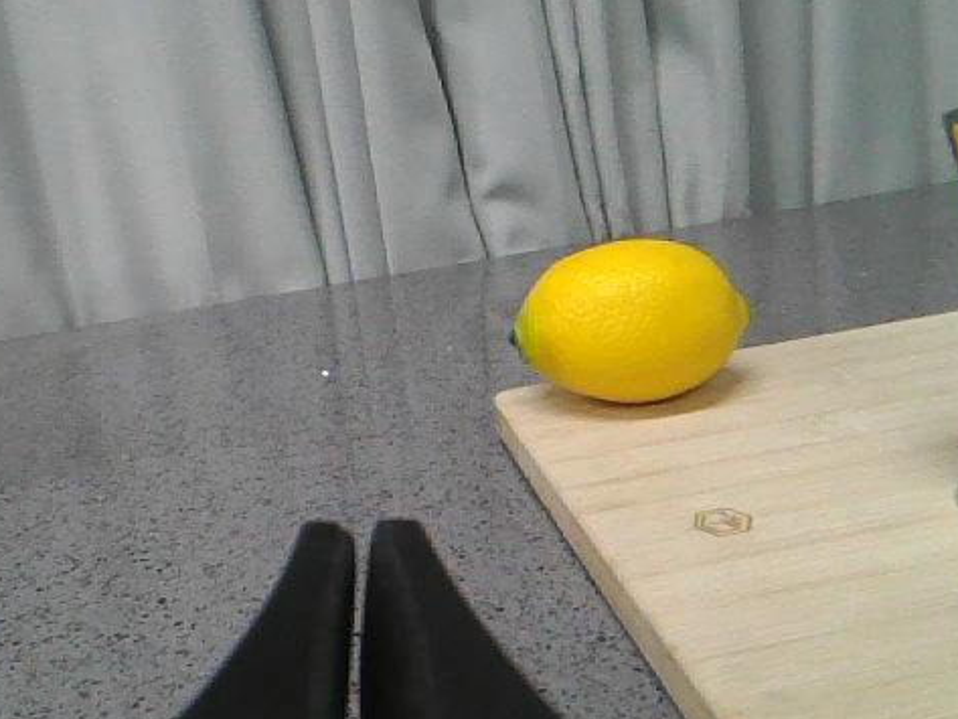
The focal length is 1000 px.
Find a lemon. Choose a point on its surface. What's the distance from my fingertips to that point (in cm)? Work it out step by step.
Where the fingertips would meet: at (358, 591), depth: about 11.6 cm
Lemon: at (636, 318), depth: about 37.5 cm
Forward = object depth - fingertip depth = 37.5 - 11.6 = 25.9 cm
Right of the fingertips: about 10.4 cm
Down from the fingertips: about -2.9 cm
Straight-line distance = sqrt(forward^2 + right^2 + down^2) = sqrt(25.9^2 + 10.4^2 + (-2.9)^2) = 28.1 cm
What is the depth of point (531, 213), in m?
0.752
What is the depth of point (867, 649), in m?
0.244
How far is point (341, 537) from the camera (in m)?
0.107
